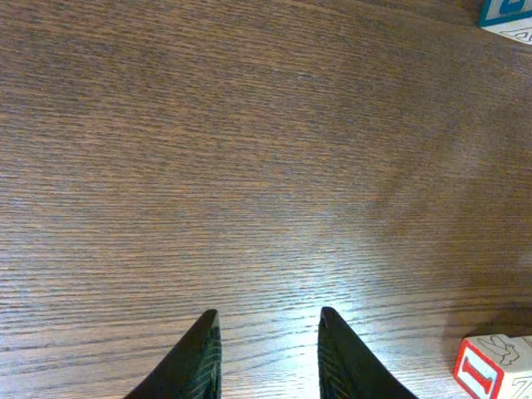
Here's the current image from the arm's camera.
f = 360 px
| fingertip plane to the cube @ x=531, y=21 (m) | 0.085 |
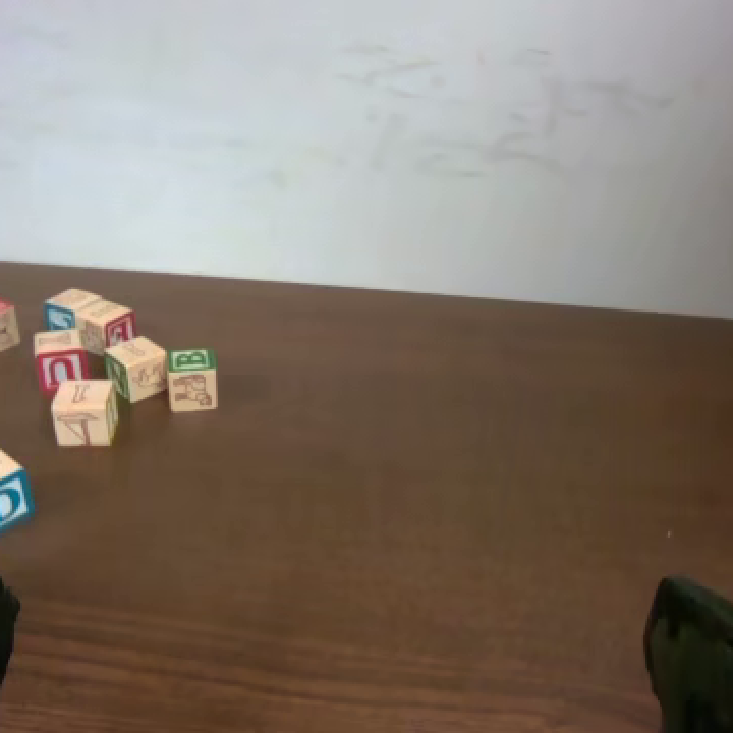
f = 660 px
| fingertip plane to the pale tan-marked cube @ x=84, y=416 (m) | 0.262 |
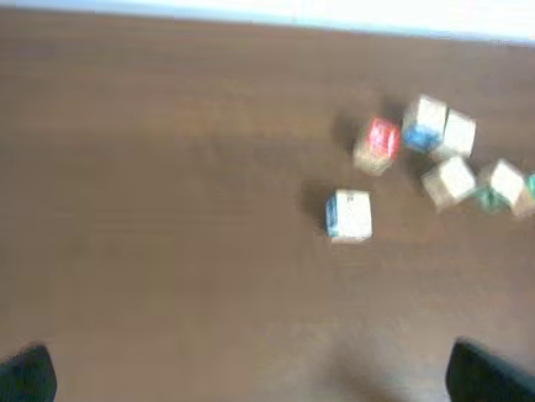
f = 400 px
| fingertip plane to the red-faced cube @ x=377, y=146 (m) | 0.298 |
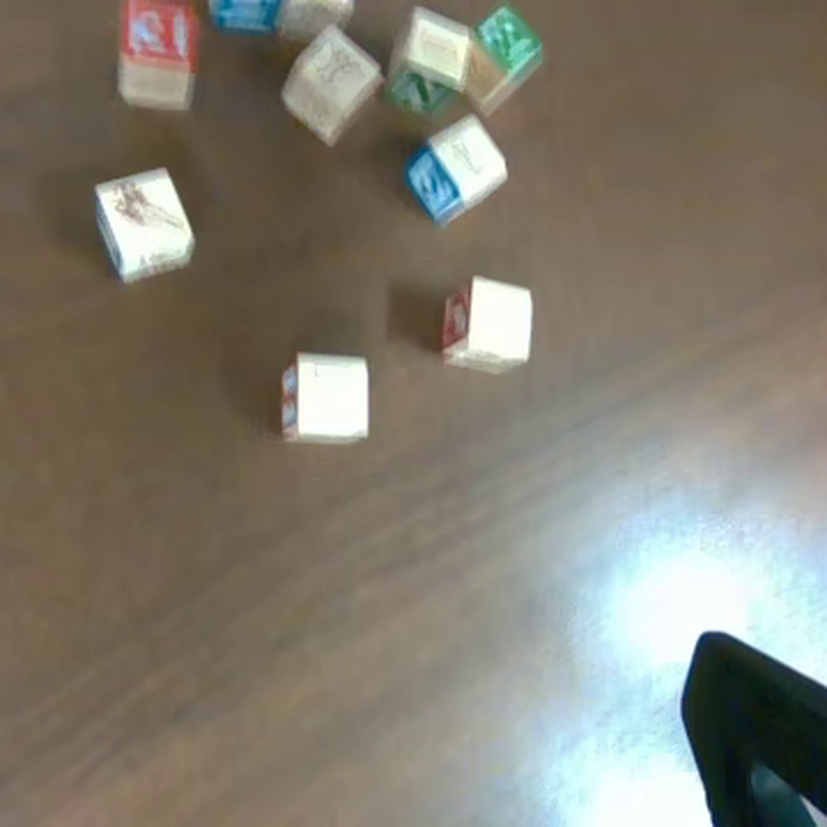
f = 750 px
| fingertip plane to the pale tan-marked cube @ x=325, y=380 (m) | 0.215 |
